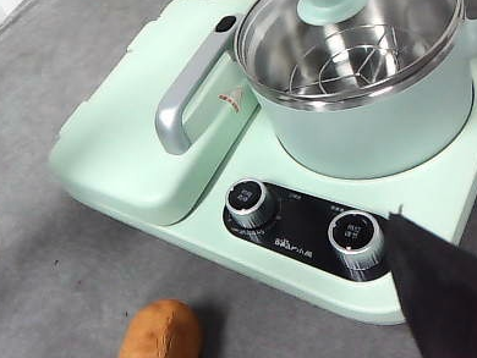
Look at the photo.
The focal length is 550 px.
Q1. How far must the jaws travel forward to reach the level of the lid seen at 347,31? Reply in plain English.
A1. Something like 0.271 metres.

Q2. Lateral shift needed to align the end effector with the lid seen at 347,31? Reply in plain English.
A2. Looks like 0.110 metres right.

